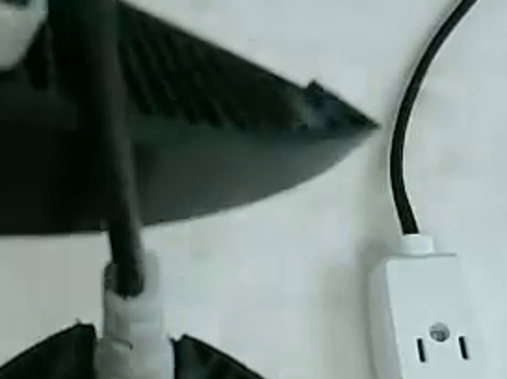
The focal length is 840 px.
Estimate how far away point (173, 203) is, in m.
0.109
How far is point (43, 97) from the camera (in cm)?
9.1
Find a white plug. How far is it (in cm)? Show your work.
Position in the image: (426, 340)
Edge pixels: (372, 335), (473, 322)
Size in pixels = sqrt((473 - 372)^2 + (335 - 322)^2) = 102 px
True size: about 2.8 cm
Distance from the camera = focal length * true size / size in pixels = 840 * 2.8 / 102 = 23.1 cm
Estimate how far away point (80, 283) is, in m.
0.260
